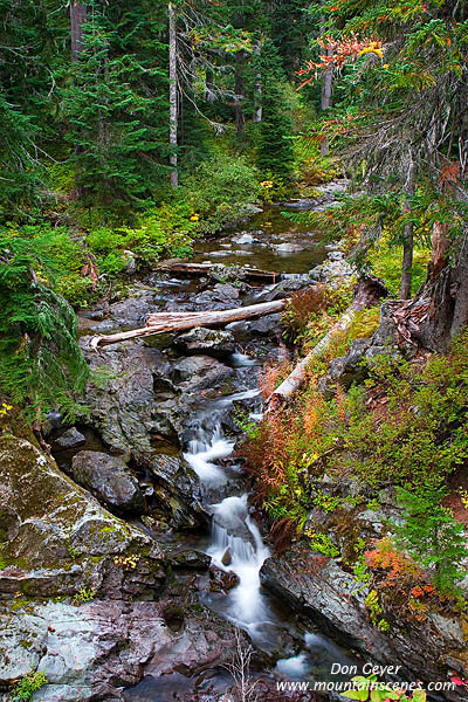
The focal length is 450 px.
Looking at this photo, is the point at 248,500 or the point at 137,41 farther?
the point at 137,41

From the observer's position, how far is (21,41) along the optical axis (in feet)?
44.3

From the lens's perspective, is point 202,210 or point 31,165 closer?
point 31,165

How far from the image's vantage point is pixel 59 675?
4.04 m

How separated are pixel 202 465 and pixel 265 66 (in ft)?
87.9

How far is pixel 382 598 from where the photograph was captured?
184 inches

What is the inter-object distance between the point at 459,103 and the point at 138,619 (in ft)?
21.4

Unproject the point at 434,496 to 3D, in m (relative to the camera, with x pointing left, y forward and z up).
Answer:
(-1.87, 4.24, -1.36)

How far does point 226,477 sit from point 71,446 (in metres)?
2.62

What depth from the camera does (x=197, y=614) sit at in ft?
17.7

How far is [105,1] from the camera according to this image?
18312 millimetres

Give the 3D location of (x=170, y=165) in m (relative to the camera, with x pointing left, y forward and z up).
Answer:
(3.02, 21.50, 8.77)

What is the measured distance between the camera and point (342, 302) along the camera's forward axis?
10195 mm

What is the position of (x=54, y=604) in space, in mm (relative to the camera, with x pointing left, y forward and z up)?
(1782, 4512, -2513)

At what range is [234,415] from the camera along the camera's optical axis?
8680mm

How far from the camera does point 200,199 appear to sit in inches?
842

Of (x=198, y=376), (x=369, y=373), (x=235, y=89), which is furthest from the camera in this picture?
(x=235, y=89)

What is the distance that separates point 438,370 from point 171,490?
13.8ft

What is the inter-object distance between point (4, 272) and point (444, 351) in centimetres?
532

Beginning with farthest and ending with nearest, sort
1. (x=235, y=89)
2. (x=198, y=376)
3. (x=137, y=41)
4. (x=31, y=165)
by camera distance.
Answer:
(x=235, y=89)
(x=137, y=41)
(x=198, y=376)
(x=31, y=165)

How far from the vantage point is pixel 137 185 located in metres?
18.3

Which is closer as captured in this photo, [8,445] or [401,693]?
[401,693]

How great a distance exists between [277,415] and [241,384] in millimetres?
2641
